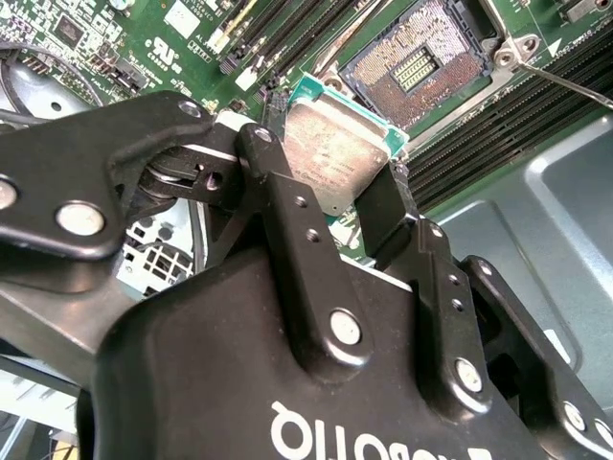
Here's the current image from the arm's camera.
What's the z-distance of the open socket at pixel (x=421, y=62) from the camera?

~186mm

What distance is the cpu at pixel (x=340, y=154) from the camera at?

~146mm

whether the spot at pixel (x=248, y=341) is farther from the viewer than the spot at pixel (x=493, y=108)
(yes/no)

no

